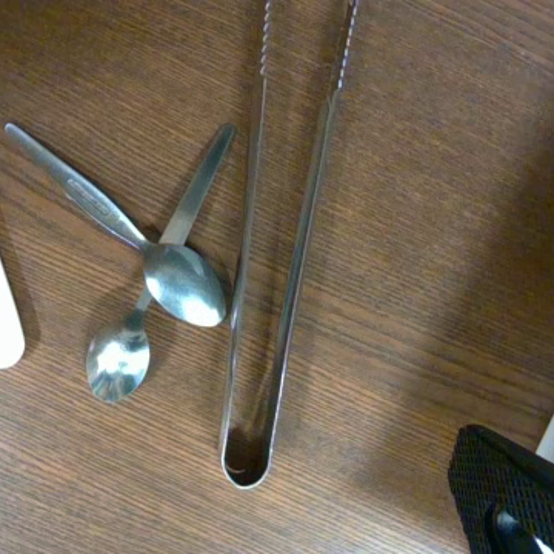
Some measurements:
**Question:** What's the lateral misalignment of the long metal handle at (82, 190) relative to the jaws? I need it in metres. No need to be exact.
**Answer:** left 0.06

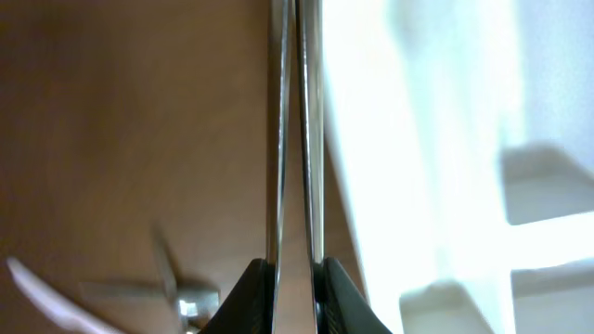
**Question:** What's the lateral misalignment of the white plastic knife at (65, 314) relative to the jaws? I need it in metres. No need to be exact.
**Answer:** left 0.23

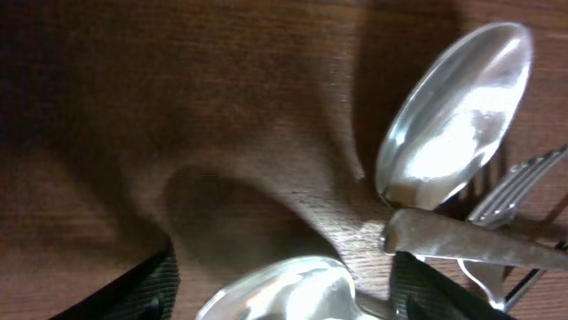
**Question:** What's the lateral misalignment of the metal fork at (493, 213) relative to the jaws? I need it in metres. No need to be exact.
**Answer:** right 0.08

